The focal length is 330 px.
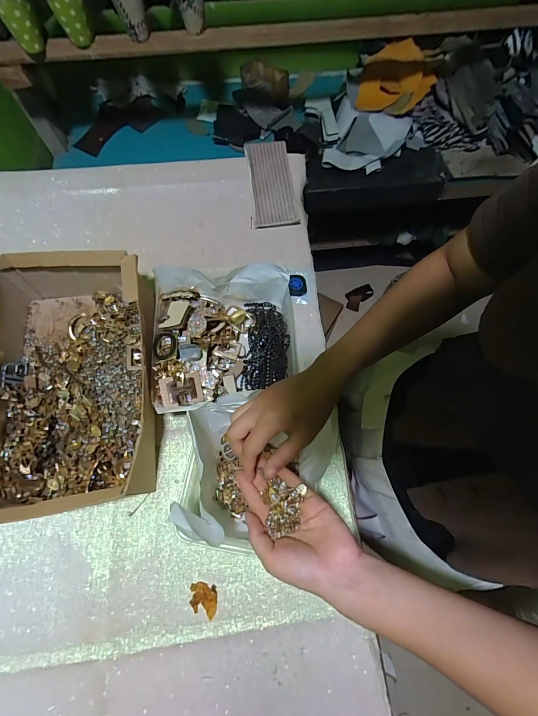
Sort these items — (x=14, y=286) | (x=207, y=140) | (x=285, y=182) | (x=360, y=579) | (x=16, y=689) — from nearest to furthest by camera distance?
1. (x=360, y=579)
2. (x=16, y=689)
3. (x=14, y=286)
4. (x=285, y=182)
5. (x=207, y=140)

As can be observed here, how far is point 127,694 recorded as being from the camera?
1.278 ft

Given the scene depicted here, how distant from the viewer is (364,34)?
601mm

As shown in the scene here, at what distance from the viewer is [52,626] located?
0.408 metres

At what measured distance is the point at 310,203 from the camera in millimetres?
775

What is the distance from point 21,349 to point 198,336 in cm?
28.2

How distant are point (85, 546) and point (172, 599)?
133mm

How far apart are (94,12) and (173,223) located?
0.504m

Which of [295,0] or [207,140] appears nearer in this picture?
[295,0]

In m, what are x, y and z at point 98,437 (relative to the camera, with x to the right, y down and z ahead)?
(-0.234, 0.110, 0.461)

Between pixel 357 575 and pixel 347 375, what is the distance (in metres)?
0.176

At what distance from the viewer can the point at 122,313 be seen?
527 mm

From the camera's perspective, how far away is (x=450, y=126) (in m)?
0.788

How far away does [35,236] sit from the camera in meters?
0.590

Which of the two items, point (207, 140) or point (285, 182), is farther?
point (207, 140)

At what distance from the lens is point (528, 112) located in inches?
31.08

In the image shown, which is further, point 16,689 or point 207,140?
point 207,140

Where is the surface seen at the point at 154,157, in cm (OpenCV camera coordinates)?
(-30.4, -53.1, 88.8)

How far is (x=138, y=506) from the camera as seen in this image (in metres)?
0.457

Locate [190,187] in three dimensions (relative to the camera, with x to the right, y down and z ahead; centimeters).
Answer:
(-14.5, -31.6, 62.0)

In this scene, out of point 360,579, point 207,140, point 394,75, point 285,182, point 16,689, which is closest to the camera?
point 360,579

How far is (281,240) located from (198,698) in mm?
651

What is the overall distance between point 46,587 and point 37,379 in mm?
273
